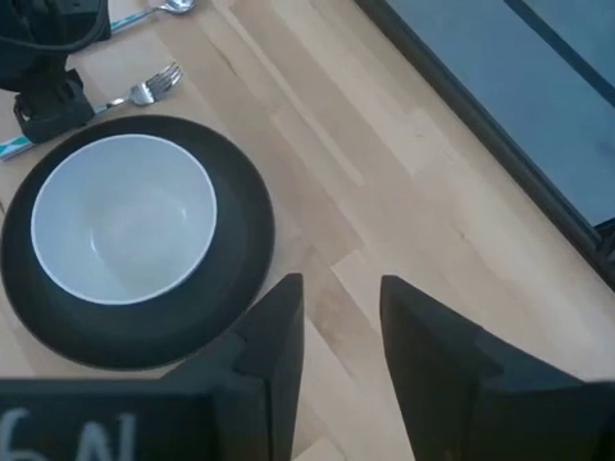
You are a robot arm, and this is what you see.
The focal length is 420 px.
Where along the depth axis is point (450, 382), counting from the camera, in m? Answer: About 0.067 metres
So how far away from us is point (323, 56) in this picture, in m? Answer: About 0.515 metres
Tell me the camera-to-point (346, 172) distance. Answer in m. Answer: About 0.467 metres
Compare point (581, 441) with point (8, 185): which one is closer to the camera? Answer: Point (581, 441)
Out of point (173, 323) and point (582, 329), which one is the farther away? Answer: Point (582, 329)
